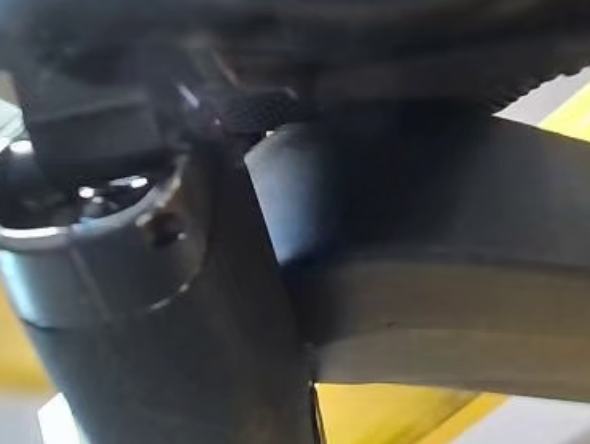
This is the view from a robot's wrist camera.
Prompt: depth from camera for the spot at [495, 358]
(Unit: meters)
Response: about 0.096 m

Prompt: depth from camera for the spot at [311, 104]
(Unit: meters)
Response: about 0.078 m

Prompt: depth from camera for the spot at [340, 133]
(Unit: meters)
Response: about 0.099 m

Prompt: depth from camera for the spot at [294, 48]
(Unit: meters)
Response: about 0.064 m

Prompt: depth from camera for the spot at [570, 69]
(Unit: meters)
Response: about 0.070 m

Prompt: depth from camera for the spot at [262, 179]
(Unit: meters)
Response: about 0.100 m

